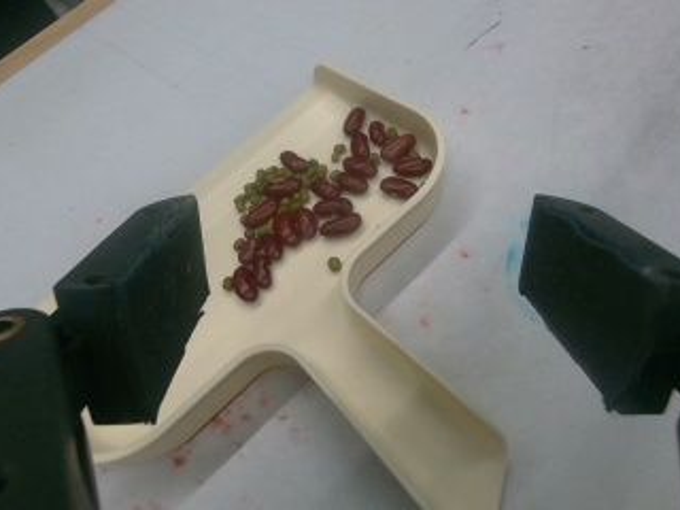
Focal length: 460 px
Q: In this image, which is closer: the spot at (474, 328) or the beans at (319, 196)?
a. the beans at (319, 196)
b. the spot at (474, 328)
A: b
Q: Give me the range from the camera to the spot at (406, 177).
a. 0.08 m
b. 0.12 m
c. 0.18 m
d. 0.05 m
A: c
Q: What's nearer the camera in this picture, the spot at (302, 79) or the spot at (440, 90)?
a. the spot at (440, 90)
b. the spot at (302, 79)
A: a
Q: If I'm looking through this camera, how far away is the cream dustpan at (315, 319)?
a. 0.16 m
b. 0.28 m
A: a
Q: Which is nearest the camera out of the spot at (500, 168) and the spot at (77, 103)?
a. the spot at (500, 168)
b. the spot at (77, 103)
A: a
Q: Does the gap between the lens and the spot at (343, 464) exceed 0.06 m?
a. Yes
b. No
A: a
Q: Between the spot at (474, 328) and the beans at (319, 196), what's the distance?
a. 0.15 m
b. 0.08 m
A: b
